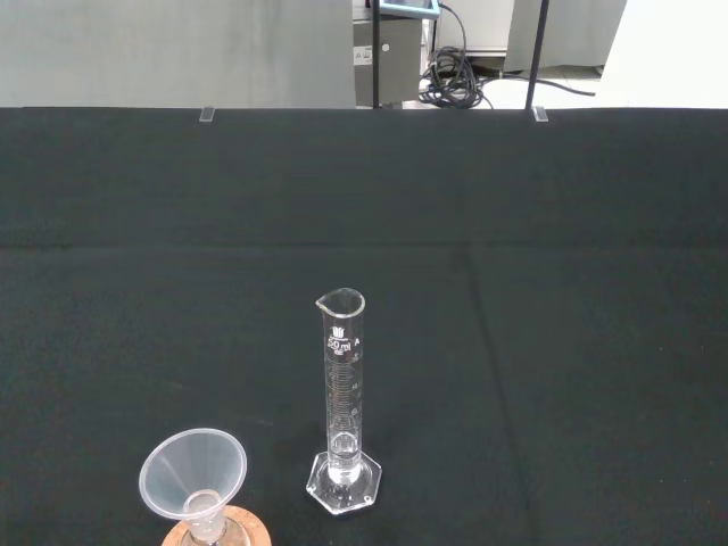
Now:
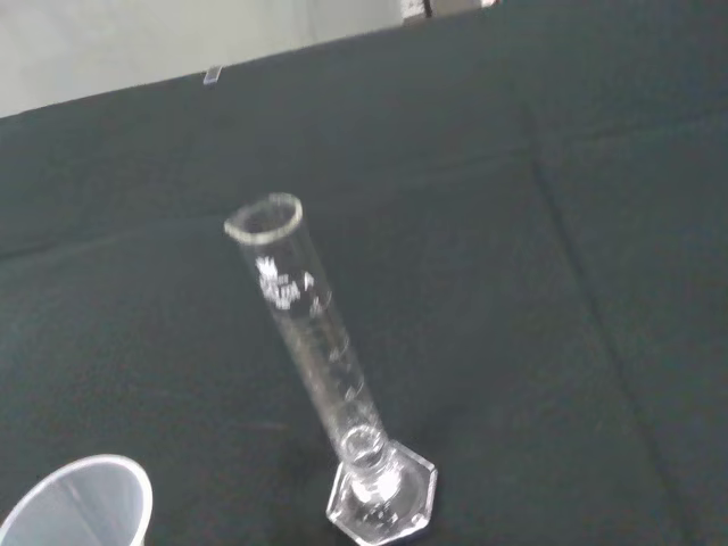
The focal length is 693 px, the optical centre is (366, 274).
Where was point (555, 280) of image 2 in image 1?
[471, 348]
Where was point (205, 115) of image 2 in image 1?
[200, 152]
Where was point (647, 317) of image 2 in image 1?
[527, 386]
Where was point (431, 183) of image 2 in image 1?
[388, 256]
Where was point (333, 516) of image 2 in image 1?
[310, 490]
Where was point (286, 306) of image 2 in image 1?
[339, 354]
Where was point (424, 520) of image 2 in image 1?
[371, 500]
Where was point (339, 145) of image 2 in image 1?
[316, 207]
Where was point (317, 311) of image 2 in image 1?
[355, 359]
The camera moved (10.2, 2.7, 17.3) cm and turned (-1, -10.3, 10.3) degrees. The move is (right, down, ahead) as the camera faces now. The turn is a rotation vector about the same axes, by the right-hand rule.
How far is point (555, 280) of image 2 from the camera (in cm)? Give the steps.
In image 1: (471, 348)
Lens distortion: small
Corrected for the turn = (471, 348) rotated by (1, 10.3, -10.3) degrees = (614, 307)
Shift in x = 614 - 555 = 59 px
Pixels from centre = 614 - 366 = 248 px
Depth = (focal length * move right - pixels from centre * move ahead) / shift = (693 * 10.2 - 248 * 17.3) / 59 = (7068.6 - 4290.4) / 59 = 2778.2 / 59 = 47.1 cm
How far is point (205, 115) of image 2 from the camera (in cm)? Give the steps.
In image 1: (200, 152)
Lens distortion: small
Corrected for the turn = (200, 152) rotated by (1, 10.3, -10.3) degrees = (307, 163)
Shift in x = 307 - 205 = 102 px
Pixels from centre = 307 - 366 = -59 px
Depth = (focal length * move right - pixels from centre * move ahead) / shift = (693 * 10.2 - (-59) * 17.3) / 102 = (7068.6 - (-1020.7)) / 102 = 8089.3 / 102 = 79.3 cm
